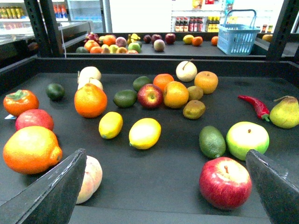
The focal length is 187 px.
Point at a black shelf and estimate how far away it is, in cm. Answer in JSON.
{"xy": [159, 186], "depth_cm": 36.7}
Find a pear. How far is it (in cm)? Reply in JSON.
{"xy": [284, 112], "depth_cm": 50.1}
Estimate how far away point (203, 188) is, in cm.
30.8
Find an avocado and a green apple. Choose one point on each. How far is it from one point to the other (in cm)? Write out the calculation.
Avocado: pixel (212, 141), depth ≈ 41.0 cm
Green apple: pixel (247, 137), depth ≈ 39.3 cm
Gap across the image ≈ 7.0 cm
Depth gap = 41.0 - 39.3 = 1.7 cm
Straight-line distance = √(gap across the image² + depth gap²) = √(7.0² + 1.7²) = 7.2 cm
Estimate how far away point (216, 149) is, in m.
0.40
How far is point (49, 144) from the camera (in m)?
0.37
